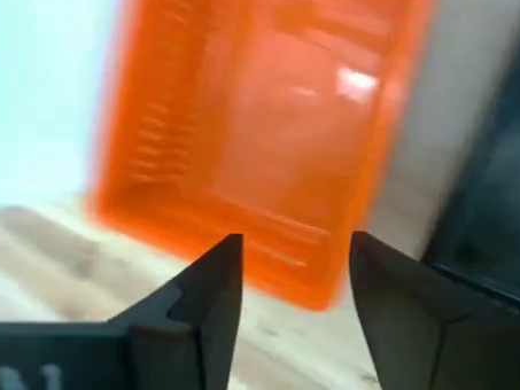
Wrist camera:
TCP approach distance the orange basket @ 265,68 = 15.0 centimetres.
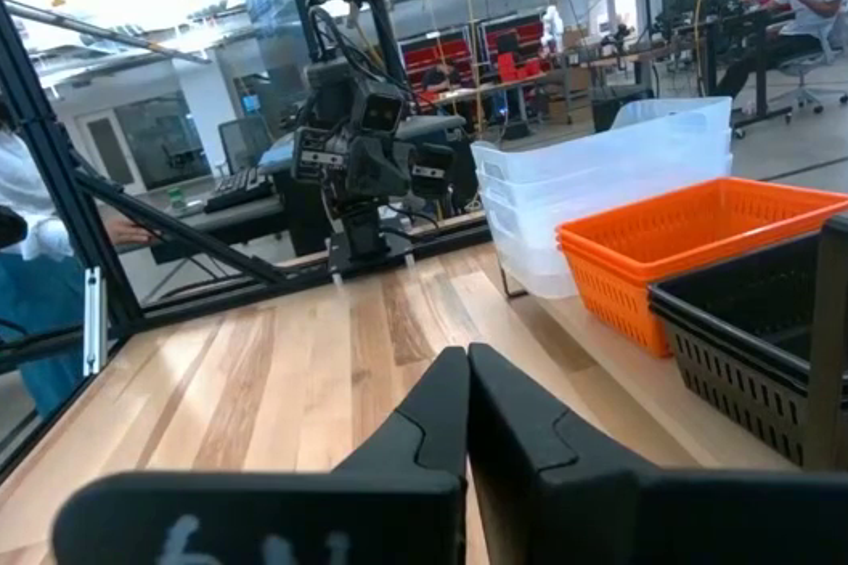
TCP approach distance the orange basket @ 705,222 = 32.7 centimetres.
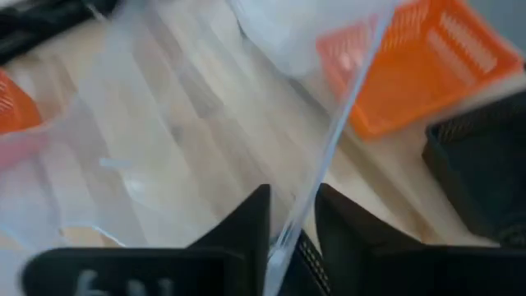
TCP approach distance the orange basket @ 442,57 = 21.6 centimetres.
